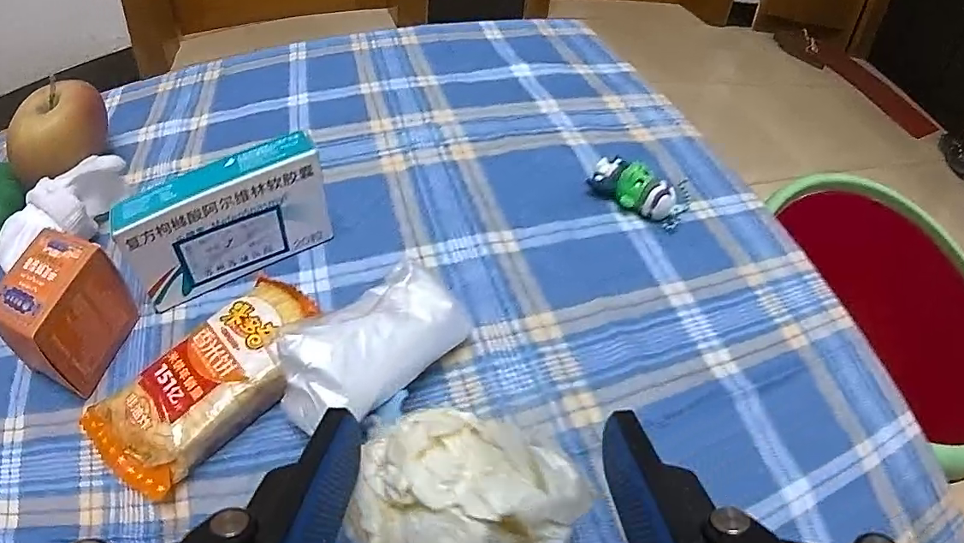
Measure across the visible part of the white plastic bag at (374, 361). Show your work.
Physical size ≈ 3.2 cm
Endpoints: (342, 309), (396, 395)
Size in the image = √((396 − 342)² + (395 − 309)²) = 102 px
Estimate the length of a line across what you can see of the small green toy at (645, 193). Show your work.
Physical size ≈ 5.0 cm
Endpoints: (594, 167), (682, 212)
Size in the image = √((682 − 594)² + (212 − 167)²) = 99 px
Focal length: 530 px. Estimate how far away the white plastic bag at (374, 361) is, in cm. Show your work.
Depth = focal length × physical size / size in the image = 530 × 3.2 / 102 = 16.6 cm
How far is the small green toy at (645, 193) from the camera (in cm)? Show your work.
Depth = focal length × physical size / size in the image = 530 × 5.0 / 99 = 26.8 cm
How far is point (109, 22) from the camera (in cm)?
116.6
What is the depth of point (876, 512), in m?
0.158
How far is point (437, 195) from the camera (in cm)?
25.2
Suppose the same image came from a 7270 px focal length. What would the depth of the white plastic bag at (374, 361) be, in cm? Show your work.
Depth = focal length × physical size / size in the image = 7270 × 3.2 / 102 = 228.1 cm
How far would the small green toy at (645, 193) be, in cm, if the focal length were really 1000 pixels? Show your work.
Depth = focal length × physical size / size in the image = 1000 × 5.0 / 99 = 50.5 cm
